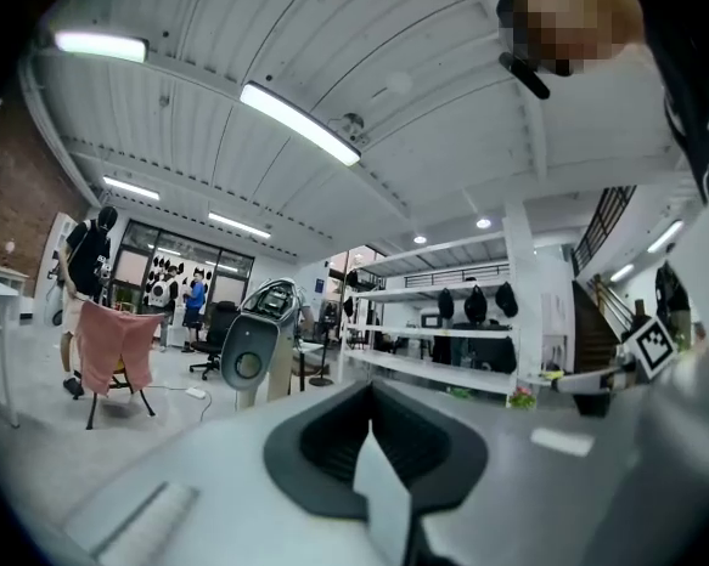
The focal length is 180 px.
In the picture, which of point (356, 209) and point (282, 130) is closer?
point (282, 130)

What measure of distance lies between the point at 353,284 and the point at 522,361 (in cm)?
220.5

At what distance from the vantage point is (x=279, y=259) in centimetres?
511.7

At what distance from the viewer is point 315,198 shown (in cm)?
283.4

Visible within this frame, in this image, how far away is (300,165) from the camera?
2167 millimetres

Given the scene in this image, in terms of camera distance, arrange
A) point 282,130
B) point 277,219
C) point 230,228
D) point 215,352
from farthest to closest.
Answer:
1. point 230,228
2. point 277,219
3. point 215,352
4. point 282,130

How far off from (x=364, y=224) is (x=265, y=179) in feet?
6.117

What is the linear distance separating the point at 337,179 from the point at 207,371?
3298 millimetres

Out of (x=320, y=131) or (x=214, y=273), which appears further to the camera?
(x=214, y=273)

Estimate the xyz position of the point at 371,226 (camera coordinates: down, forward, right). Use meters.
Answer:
(-1.074, 3.383, 0.315)

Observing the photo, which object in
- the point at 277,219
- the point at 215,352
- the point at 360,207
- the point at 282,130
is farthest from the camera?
the point at 277,219

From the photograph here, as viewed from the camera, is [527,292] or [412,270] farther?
[412,270]

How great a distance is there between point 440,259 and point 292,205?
2.589m

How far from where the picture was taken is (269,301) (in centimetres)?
125.2

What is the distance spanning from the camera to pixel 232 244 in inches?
174.36

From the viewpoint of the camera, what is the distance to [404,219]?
9.074 ft

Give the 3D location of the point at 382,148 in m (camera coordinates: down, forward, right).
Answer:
(-1.534, 1.816, 0.296)

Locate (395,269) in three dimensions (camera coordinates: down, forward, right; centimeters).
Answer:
(-20.3, 256.8, 58.9)

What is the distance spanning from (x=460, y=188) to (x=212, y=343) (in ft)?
14.529

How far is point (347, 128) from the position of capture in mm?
1265

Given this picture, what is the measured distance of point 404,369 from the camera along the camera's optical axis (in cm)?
164.8

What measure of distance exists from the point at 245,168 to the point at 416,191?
2470mm

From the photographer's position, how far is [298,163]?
2.129 m
